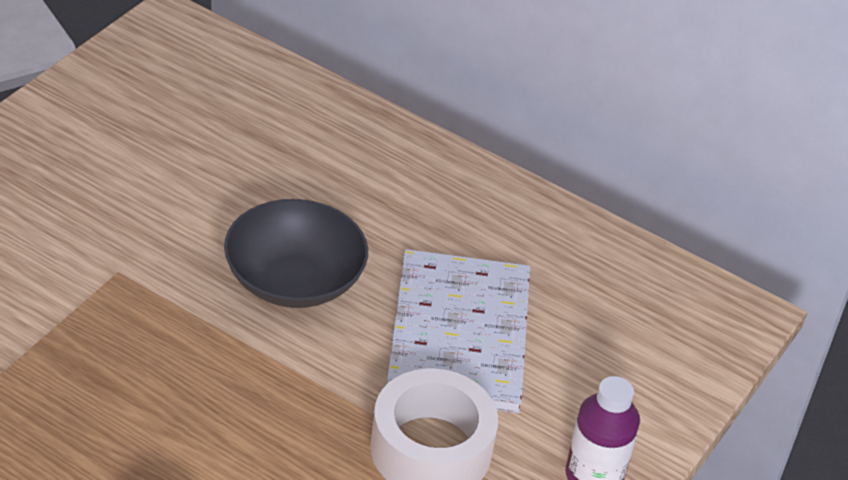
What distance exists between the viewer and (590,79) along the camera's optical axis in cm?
198.0

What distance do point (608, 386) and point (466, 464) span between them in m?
0.141

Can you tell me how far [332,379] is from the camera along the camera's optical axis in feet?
5.625

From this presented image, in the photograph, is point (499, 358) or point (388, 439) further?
point (499, 358)

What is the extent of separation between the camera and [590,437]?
159.8cm

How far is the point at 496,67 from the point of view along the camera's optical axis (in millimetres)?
2048

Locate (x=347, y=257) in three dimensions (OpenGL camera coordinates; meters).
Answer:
(-0.075, -0.017, -1.809)

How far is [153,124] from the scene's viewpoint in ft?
6.390

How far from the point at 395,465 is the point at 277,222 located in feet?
1.076

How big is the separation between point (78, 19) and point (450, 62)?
163.5 centimetres

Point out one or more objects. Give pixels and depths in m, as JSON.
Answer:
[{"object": "bowl", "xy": [296, 252], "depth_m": 1.825}]

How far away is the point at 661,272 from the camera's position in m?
1.863

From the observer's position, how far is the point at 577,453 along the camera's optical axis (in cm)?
162.4

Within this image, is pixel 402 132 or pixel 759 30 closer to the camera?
pixel 759 30

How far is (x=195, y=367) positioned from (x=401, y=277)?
0.750 ft

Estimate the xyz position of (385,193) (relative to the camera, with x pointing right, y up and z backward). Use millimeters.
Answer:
(-40, 48, -1906)

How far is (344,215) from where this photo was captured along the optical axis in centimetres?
181.5

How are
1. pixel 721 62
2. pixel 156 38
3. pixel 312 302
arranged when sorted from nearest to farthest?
pixel 312 302
pixel 721 62
pixel 156 38
